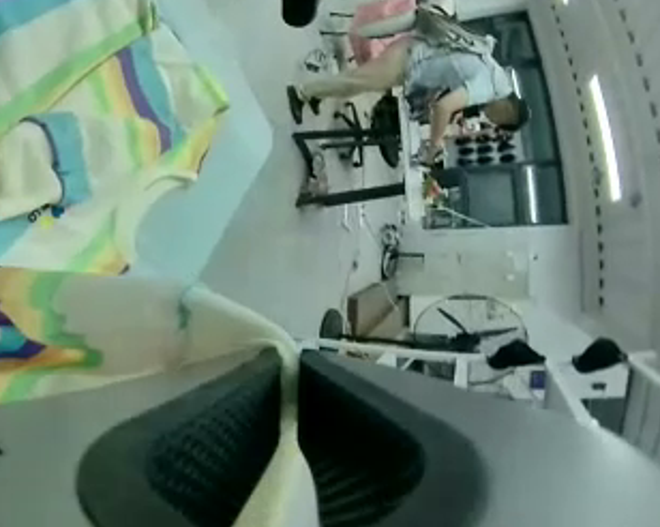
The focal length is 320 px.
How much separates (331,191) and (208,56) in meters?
2.172

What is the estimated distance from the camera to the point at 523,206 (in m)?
4.203

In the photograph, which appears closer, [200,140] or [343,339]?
[200,140]

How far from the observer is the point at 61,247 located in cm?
26.4

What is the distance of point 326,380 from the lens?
0.317 feet

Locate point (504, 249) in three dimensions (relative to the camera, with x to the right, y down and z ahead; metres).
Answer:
(2.244, -0.119, 4.001)

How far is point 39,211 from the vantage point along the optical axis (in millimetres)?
239

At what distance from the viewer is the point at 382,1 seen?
2301 mm

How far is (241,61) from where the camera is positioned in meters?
1.460

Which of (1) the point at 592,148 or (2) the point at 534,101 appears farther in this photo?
(2) the point at 534,101

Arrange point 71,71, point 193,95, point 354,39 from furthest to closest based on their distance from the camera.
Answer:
point 354,39 > point 193,95 > point 71,71

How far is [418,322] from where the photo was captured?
171.73 inches

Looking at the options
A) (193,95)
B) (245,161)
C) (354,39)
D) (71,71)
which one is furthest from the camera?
(354,39)

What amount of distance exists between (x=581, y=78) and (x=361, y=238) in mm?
3595

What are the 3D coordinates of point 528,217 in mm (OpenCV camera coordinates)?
(2757, -546, 4185)

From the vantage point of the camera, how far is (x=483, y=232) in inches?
161.24

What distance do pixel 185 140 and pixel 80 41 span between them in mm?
190

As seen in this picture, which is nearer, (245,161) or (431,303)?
(245,161)

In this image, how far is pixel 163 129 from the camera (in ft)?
1.207

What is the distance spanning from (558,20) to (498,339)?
4437mm

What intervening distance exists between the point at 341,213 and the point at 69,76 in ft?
8.541

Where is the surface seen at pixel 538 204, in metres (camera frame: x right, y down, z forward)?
(2.916, -0.711, 4.125)

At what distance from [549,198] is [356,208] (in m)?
2.947
